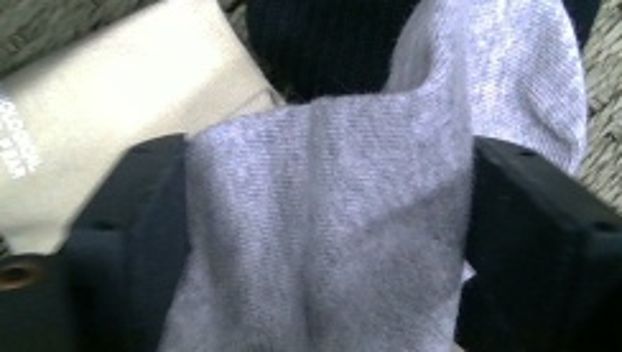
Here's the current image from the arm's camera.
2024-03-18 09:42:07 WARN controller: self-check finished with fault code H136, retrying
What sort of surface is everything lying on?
A greyish, textured, carpet-like surface
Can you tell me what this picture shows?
A close-up of light grey knit fabric between two dark gripper jaws, with a cream item with pale lettering and some dark fabric behind it.
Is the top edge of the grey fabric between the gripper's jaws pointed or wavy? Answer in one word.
Wavy
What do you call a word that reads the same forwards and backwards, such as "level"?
A palindrome
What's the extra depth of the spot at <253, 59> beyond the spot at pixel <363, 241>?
Around 3.3 cm deeper.
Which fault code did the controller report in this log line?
The controller reported fault code H136.
